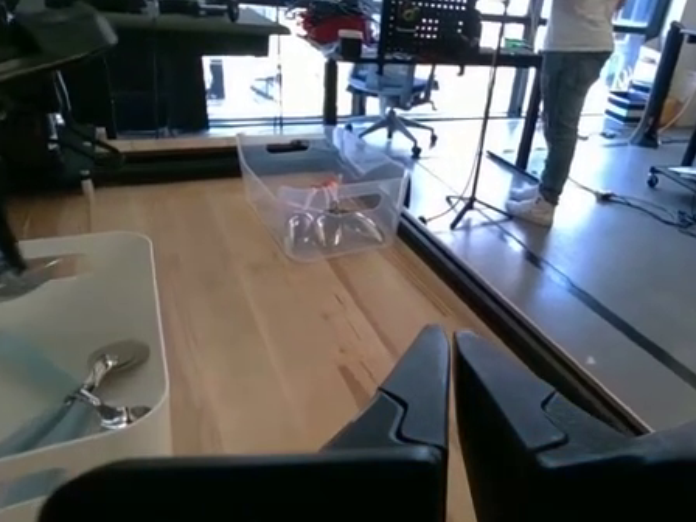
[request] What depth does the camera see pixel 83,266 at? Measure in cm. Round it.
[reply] approximately 37 centimeters
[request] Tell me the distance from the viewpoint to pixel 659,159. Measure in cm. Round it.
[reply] approximately 370 centimeters
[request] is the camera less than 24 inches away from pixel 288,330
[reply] yes
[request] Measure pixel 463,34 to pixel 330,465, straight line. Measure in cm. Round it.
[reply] approximately 264 centimeters
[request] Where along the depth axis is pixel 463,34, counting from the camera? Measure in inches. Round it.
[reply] approximately 93 inches
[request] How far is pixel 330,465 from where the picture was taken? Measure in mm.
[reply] approximately 35 millimeters
